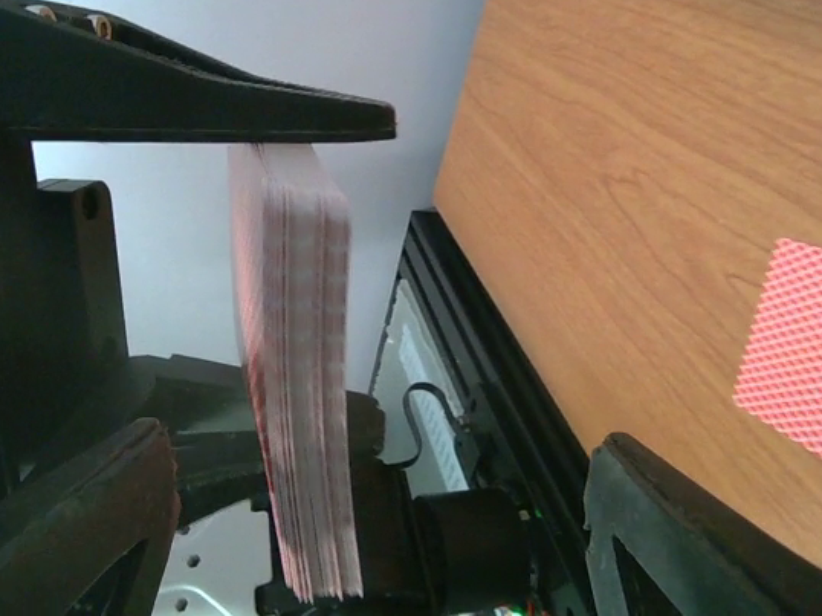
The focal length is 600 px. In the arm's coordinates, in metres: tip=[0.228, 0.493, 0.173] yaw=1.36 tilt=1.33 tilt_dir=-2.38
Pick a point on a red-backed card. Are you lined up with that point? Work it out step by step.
Red-backed card: pixel (801, 382)
Where the gripper would land if lowered straight down: right of the picture
Offset right in the picture ≈ -0.058 m
Offset up in the picture ≈ 0.004 m
Picture right, in the arm's axes = (cos(yaw), sin(yaw)) = (cos(1.36), sin(1.36)) = (0.209, 0.978)
Picture up, in the arm's axes = (-sin(yaw), cos(yaw)) = (-0.978, 0.209)
Move = offset right × picture right + offset up × picture up = -0.058 × (0.209, 0.978) + 0.004 × (-0.978, 0.209) = (-0.016, -0.056) m
Target = tip + move = (0.228, 0.493) + (-0.016, -0.056) = (0.212, 0.437) m
Distance to move = √((-0.016)² + (-0.056)²) = 0.058 m
Lined up (within 0.02 m)? 0.058 ≥ 0.02, so no
